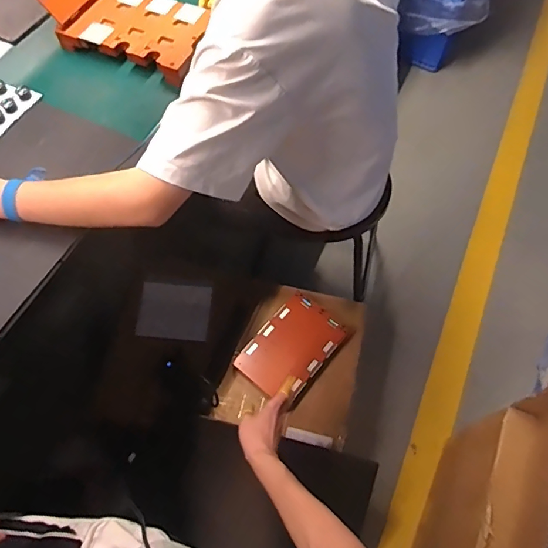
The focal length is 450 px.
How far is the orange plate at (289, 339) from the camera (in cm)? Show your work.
Edges: (325, 309), (257, 388)
Real size ≈ 24.8 cm
Size in pixels = √((325 − 257)² + (388 − 309)²) = 104 px
Distance = focal length × real size ÷ size in pixels = 450 × 24.8 ÷ 104 = 107.3 cm
